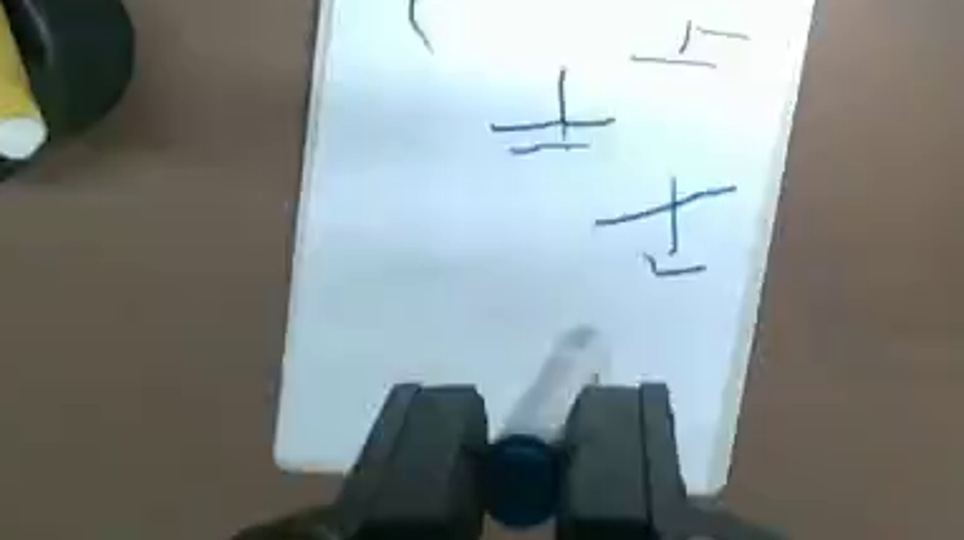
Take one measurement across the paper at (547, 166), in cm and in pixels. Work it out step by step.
Physical span ≈ 21.8 cm
Opposite edges: (311, 138), (777, 195)
Span in the image = √((777 − 311)² + (195 − 138)²) = 469 px
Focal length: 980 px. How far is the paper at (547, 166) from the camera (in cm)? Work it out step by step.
Distance = focal length × physical span ÷ span in the image = 980 × 21.8 ÷ 469 = 45.6 cm
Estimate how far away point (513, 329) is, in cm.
46.2
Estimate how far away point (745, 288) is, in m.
0.475
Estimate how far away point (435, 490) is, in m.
0.114
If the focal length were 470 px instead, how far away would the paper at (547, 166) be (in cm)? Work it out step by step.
Distance = focal length × physical span ÷ span in the image = 470 × 21.8 ÷ 469 = 21.8 cm
